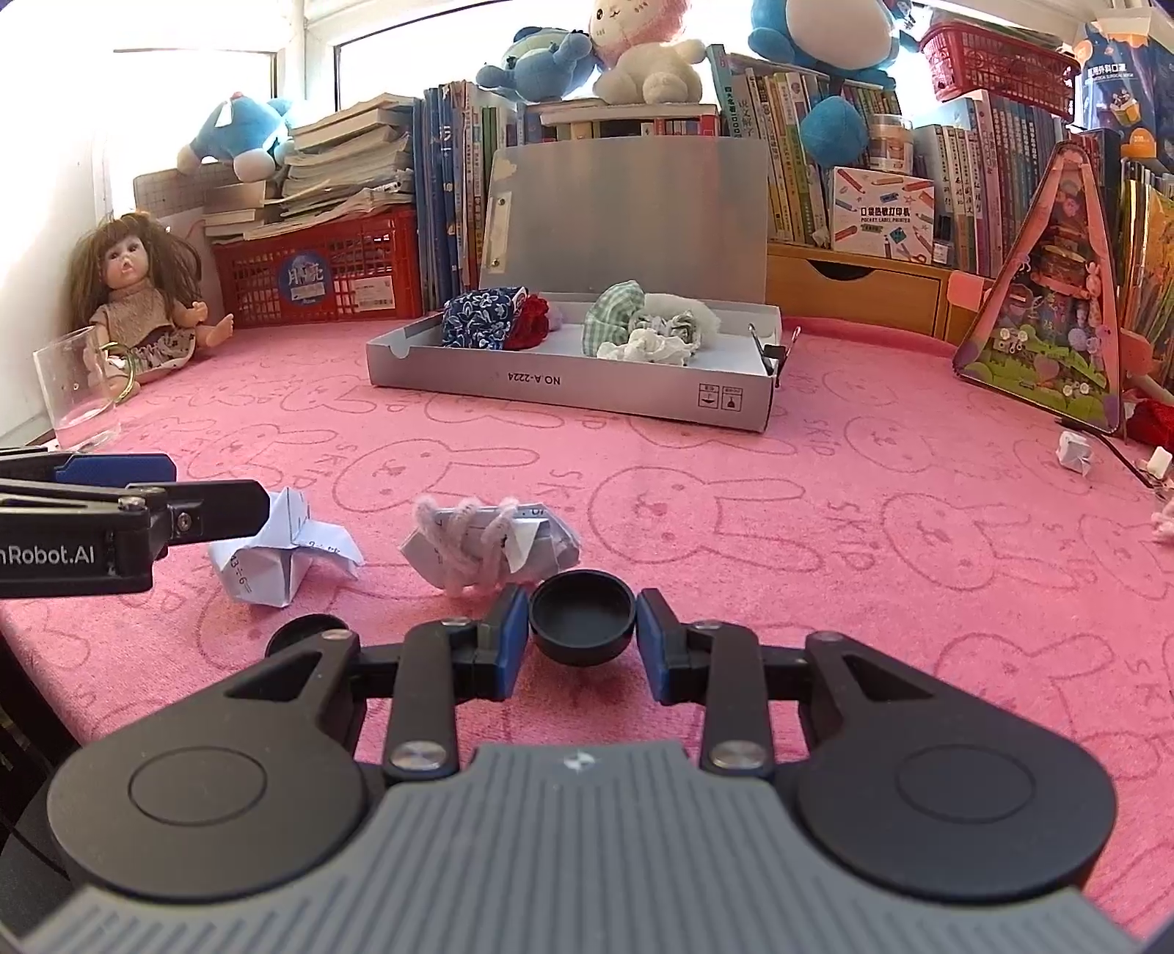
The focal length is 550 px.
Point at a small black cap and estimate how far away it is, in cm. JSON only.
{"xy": [584, 617], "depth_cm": 15.0}
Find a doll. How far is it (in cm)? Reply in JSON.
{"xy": [140, 294], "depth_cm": 48.0}
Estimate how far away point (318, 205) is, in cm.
56.8
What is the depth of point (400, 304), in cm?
62.7
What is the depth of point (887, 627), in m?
0.169
